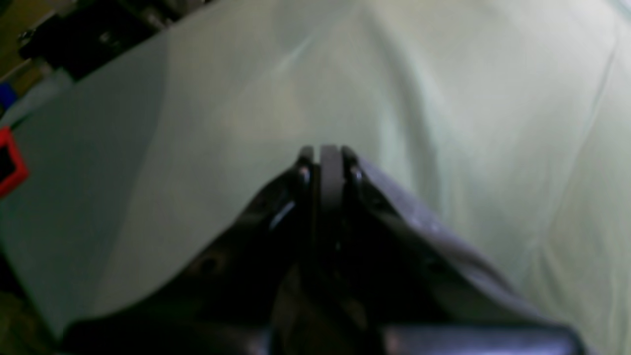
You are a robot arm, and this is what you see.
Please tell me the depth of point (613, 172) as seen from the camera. around 208 mm
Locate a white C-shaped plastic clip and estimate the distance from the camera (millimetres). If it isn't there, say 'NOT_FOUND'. NOT_FOUND
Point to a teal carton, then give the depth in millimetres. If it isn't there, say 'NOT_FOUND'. NOT_FOUND
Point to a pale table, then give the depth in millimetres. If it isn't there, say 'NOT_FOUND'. (468, 84), 235 mm
